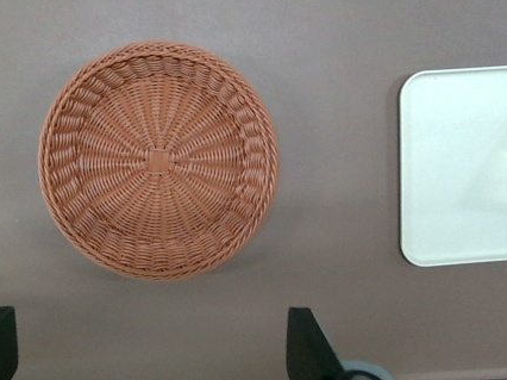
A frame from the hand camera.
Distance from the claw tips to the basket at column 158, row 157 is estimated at 44.6 cm.
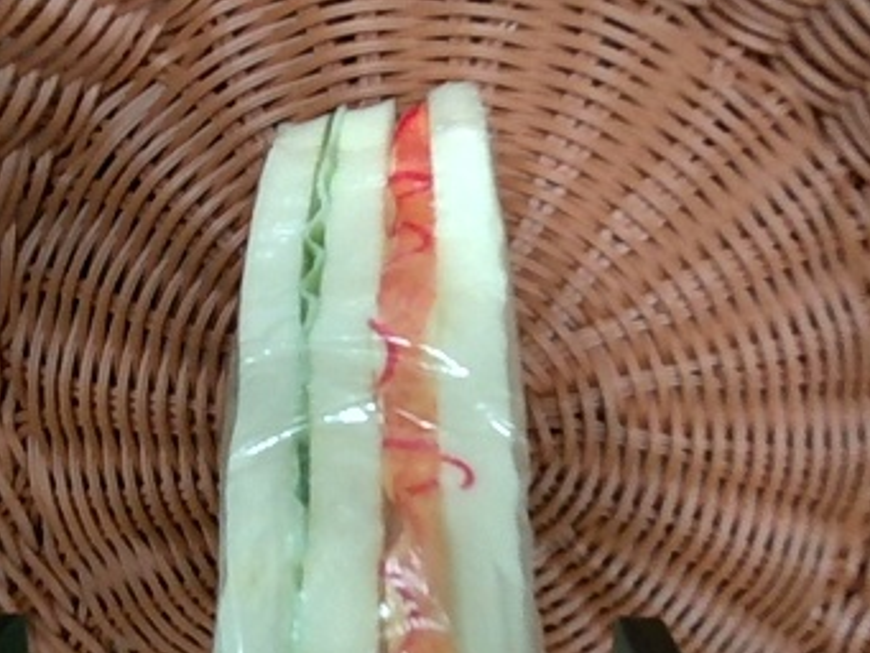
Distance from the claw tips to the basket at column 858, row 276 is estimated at 14.7 cm.
